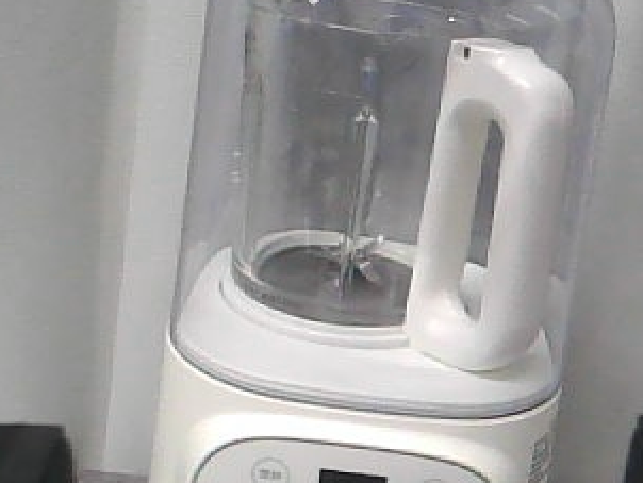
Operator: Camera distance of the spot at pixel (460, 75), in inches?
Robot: 18.4
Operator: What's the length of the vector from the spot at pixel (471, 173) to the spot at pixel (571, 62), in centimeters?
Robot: 6.8
